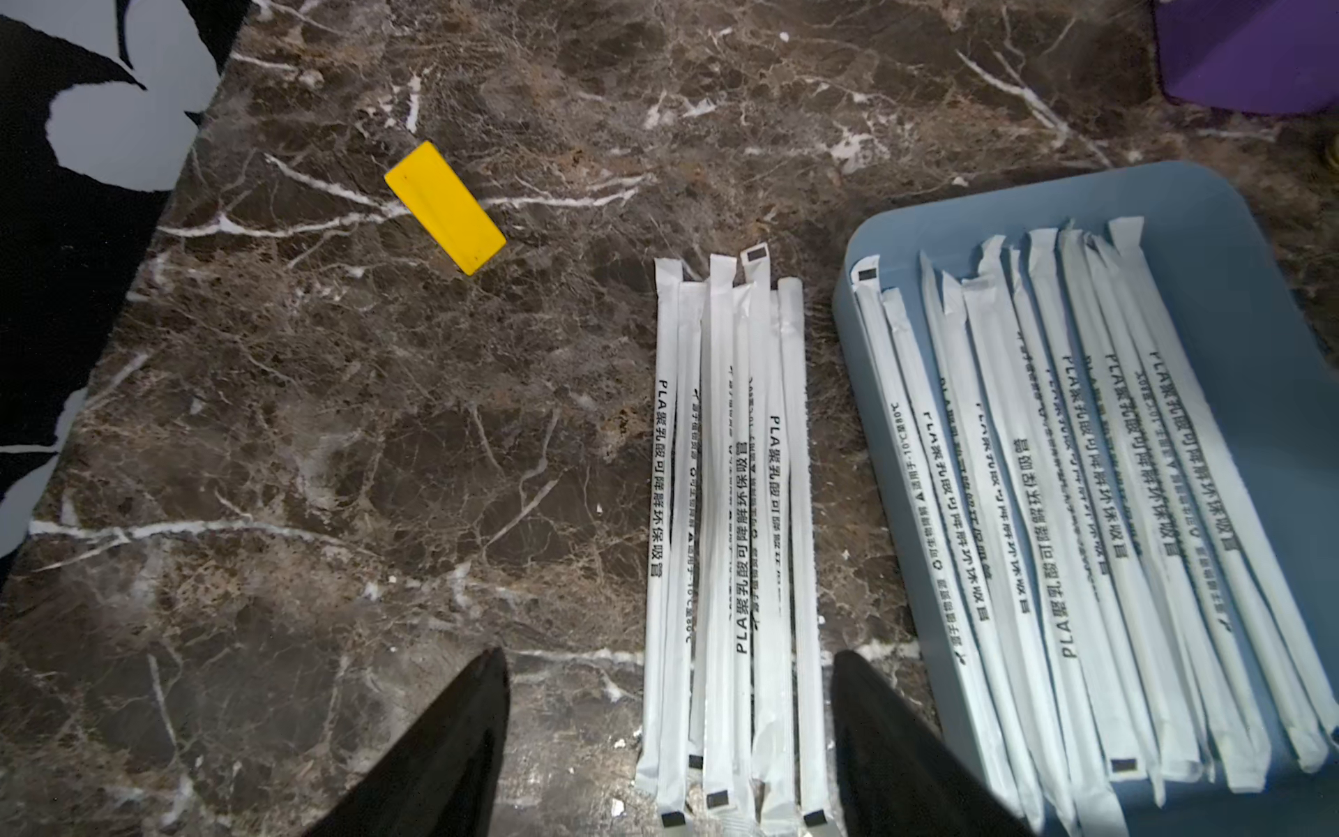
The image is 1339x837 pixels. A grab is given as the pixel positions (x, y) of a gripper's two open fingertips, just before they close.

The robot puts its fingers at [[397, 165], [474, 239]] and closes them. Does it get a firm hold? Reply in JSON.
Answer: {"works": false, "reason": "slips"}

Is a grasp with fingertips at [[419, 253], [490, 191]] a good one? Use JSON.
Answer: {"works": true}

